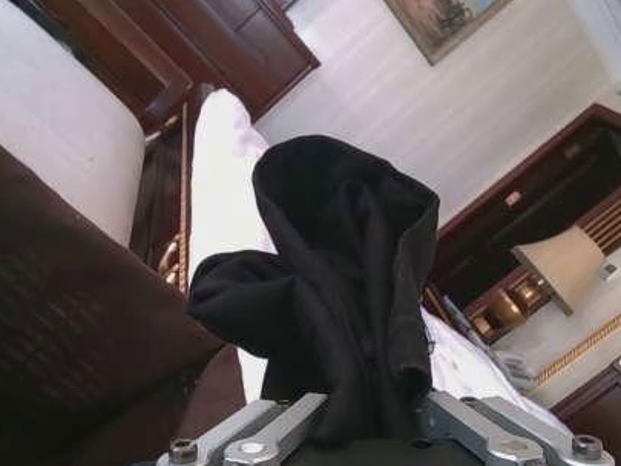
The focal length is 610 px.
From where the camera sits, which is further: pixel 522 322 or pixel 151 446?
pixel 522 322

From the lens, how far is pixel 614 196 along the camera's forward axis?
3267mm

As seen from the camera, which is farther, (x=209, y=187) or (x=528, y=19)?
(x=528, y=19)

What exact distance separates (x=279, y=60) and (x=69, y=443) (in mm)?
2723

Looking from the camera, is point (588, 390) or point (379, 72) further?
point (379, 72)

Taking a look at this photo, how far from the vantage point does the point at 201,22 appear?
2880 mm

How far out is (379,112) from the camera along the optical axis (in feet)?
12.273

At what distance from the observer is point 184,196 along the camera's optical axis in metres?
1.178

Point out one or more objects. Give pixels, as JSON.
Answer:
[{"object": "T-shirt", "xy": [338, 264]}]

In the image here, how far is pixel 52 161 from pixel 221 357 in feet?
2.119

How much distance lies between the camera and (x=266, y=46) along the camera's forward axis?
2.981m

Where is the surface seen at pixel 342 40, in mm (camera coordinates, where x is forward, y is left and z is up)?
(3502, -186, 1105)

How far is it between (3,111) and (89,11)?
1.918 feet

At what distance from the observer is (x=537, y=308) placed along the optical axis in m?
3.138

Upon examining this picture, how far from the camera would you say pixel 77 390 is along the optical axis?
1.613 feet

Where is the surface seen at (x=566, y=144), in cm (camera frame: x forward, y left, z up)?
(389.2, -166.8, 57.4)

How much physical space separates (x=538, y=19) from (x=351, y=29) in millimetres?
1167

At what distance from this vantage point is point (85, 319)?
46.7cm
